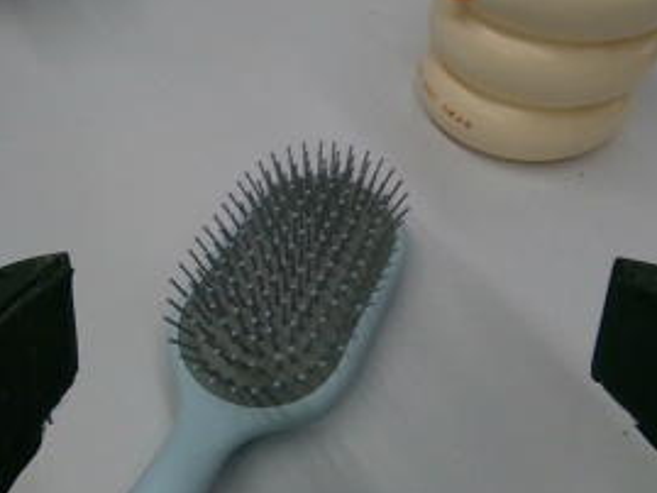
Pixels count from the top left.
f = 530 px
I want to know how far point (x=460, y=328) is from the camera. Round it. Answer: 8 in.
How far does the camera sit from point (x=487, y=357)? Round it. Answer: 8 in, roughly.
What is the direct line distance between point (x=609, y=40) and point (x=494, y=13)? Round it. Answer: Just about 2 in.
Q: distance between point (x=426, y=330) and point (x=633, y=198)? Round it. Answer: Approximately 5 in.
Estimate the true distance between point (x=580, y=411) and point (x=460, y=328). Round it. Answer: About 2 in apart.
how far away is point (x=633, y=198) from the camera in this shot
Round it. Answer: Approximately 10 in.
From the camera, how far is point (x=494, y=13)? Round it. Answer: Close to 8 in.
